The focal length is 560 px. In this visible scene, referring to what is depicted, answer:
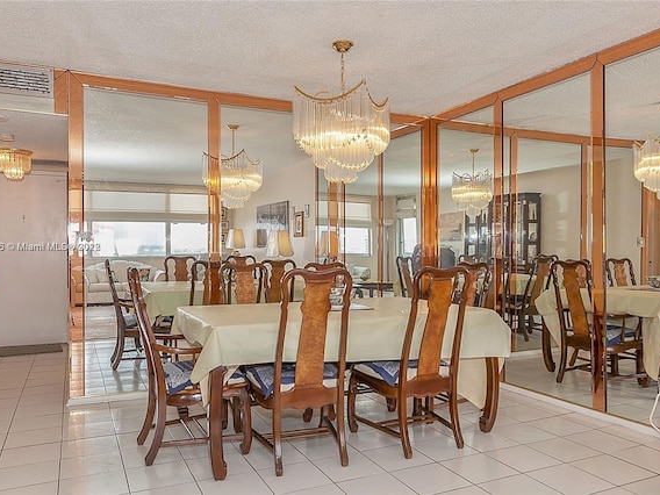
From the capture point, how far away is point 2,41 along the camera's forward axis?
12.0 ft

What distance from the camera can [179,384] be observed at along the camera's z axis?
9.97 feet

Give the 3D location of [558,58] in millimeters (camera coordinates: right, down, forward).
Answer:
(1681, -1391, 4131)

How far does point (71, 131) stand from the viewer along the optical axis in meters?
4.31

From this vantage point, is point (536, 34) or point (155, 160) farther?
point (155, 160)

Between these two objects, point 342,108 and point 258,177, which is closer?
point 342,108

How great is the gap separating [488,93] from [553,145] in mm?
880

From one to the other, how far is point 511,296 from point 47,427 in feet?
12.3

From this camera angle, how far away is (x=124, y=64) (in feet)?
13.6

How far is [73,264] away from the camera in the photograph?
4.31 m

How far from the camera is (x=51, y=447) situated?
10.8 feet

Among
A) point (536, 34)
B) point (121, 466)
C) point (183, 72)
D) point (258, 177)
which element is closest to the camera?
point (121, 466)

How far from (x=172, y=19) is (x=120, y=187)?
5.76 feet

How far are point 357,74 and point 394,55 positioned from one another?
466 millimetres

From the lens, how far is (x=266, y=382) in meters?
3.06

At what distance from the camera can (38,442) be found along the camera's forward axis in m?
3.39

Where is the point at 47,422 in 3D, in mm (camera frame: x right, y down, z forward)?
(-1928, 1192, 3777)

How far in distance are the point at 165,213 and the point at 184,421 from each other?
6.80 ft

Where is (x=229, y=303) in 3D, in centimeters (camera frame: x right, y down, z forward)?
(-78, 44, 434)

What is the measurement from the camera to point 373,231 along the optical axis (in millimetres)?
5827

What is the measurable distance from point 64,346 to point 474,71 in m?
5.47

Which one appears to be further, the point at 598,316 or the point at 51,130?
the point at 51,130

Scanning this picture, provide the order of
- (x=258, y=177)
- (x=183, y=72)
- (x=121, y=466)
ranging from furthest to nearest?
(x=258, y=177), (x=183, y=72), (x=121, y=466)
